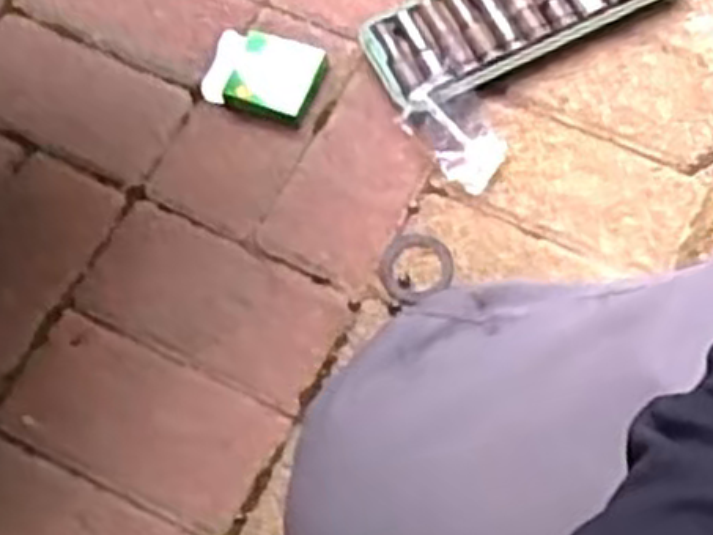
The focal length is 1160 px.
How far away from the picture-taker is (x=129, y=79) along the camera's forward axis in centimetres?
95.7

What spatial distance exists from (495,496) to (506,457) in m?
0.017

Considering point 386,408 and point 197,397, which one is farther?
point 197,397

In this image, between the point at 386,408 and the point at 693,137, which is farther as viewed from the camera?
the point at 693,137

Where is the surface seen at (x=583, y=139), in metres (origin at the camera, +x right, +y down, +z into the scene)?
(0.181, -0.102, 0.912)

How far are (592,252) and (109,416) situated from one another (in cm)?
37.2

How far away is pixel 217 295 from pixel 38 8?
0.305 meters

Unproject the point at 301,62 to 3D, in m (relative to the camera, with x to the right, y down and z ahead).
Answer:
(-0.045, -0.167, 0.940)

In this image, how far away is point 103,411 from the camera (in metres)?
0.861

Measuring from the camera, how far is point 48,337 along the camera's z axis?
0.880 meters

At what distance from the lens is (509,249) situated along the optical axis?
2.900 ft

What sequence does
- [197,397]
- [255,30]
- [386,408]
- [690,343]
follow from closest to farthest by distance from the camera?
1. [690,343]
2. [386,408]
3. [197,397]
4. [255,30]

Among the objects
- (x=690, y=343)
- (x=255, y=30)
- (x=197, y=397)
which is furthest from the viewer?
(x=255, y=30)

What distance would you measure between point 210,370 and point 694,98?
43.6 centimetres

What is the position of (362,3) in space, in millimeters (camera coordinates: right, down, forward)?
(5, -225, 979)

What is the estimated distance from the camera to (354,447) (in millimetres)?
557

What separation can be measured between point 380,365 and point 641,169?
40.9 centimetres

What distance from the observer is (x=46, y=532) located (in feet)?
2.747

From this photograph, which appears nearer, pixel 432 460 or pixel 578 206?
pixel 432 460

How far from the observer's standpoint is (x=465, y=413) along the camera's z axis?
53.8cm

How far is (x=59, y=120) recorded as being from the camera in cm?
94.9

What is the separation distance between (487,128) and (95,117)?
0.314m

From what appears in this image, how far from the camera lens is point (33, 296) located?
2.933 ft
